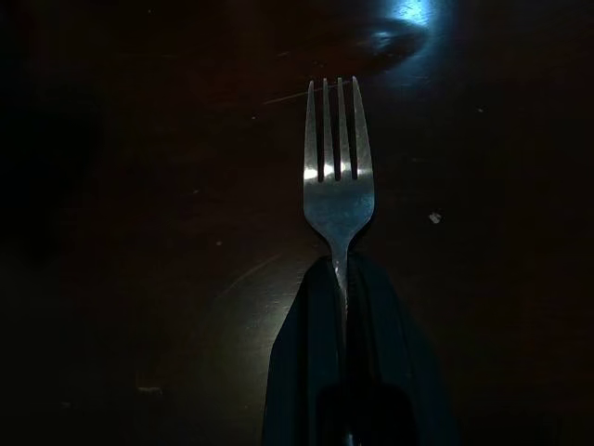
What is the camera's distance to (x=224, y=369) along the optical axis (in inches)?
4.09

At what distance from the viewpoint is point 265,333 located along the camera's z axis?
106mm

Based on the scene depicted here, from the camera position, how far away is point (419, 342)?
0.071 m

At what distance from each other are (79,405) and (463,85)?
0.496 ft

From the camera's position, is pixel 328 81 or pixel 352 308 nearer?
pixel 352 308

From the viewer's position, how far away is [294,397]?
0.067 m

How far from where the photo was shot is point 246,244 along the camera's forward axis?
11.5 centimetres

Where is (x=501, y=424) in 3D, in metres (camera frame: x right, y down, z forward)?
(0.049, 0.049, 0.089)

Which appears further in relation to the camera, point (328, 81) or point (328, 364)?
point (328, 81)

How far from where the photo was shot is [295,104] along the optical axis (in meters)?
0.126

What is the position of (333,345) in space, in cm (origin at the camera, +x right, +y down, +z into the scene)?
(0.8, 2.6, 7.5)

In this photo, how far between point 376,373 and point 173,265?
7.0 centimetres

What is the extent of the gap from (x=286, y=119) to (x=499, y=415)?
0.102 m

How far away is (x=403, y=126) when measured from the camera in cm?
11.9

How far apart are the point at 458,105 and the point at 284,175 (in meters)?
0.059

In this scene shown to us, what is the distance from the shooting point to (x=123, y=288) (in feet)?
0.376

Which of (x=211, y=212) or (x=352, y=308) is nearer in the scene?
(x=352, y=308)

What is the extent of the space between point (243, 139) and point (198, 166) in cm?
1.8

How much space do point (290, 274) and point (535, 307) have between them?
6.6 cm

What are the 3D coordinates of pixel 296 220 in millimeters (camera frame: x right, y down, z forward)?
(0, 1, 117)

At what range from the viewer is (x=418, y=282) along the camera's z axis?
106 millimetres
